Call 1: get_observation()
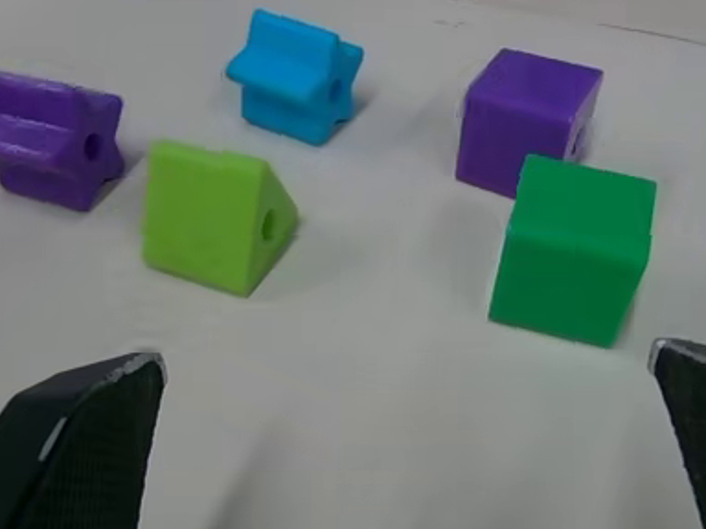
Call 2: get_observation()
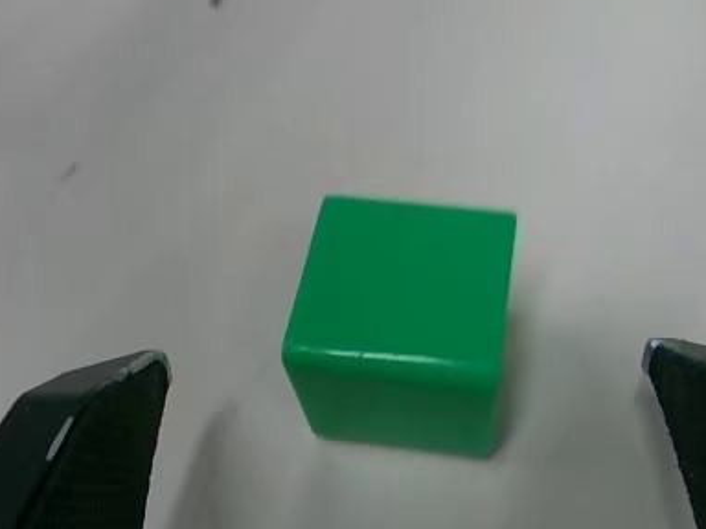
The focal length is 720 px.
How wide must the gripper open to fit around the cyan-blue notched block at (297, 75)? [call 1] 37 millimeters
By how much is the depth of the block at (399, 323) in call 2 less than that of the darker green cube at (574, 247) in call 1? 49 millimeters
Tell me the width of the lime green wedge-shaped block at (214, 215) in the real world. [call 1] 39 millimeters
